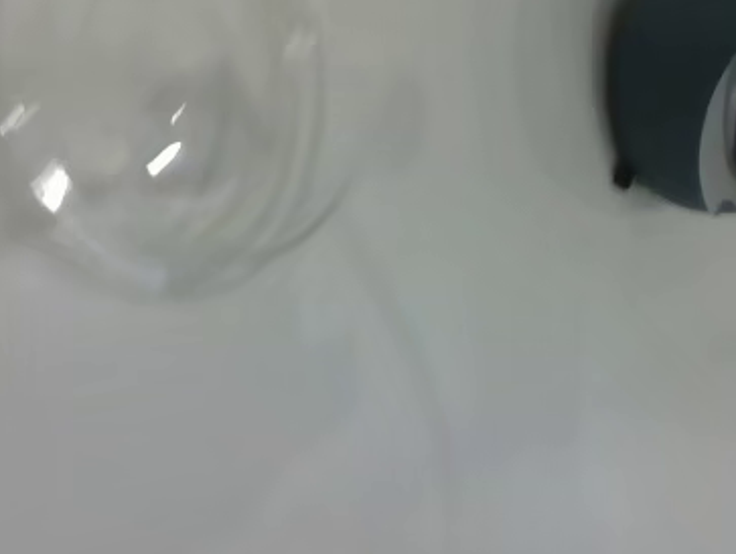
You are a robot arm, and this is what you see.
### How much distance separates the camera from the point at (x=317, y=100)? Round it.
Approx. 12 inches

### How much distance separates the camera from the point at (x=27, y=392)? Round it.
Approx. 9 inches

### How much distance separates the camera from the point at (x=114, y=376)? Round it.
Approx. 10 inches

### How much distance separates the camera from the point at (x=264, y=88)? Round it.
Approx. 11 inches

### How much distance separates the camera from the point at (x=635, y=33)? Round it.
Approx. 16 inches

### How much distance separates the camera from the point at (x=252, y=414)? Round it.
Approx. 11 inches

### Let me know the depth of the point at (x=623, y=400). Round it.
Approx. 18 inches

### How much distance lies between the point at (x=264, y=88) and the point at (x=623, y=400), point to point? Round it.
Approx. 8 inches

